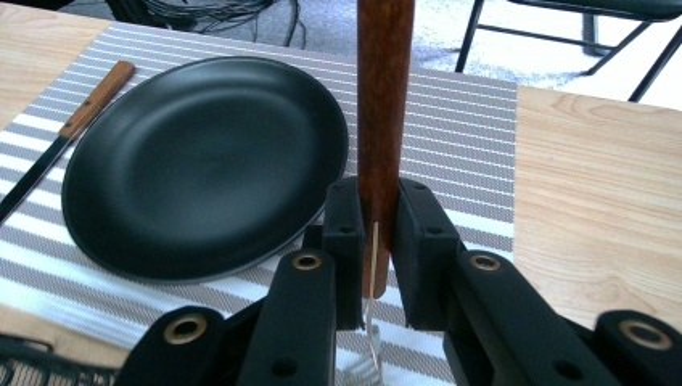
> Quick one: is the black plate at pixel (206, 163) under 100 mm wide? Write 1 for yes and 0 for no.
0
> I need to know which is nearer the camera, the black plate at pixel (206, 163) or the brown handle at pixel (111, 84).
black plate
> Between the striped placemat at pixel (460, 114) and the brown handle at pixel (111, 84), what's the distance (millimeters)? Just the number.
330
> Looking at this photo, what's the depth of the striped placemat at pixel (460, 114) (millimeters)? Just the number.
302
